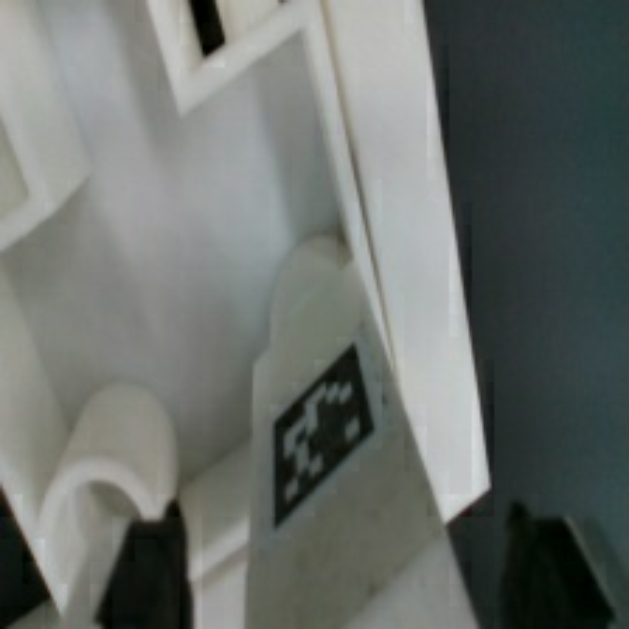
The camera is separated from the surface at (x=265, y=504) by 82 millimetres.
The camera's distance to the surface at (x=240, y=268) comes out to 140 millimetres.
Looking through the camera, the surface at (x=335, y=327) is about 103 millimetres away.
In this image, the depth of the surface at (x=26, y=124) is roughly 100 millimetres.
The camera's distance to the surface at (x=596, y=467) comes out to 175 millimetres.
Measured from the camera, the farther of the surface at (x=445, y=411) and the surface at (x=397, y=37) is the surface at (x=445, y=411).
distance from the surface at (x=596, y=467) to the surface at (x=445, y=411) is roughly 89 millimetres
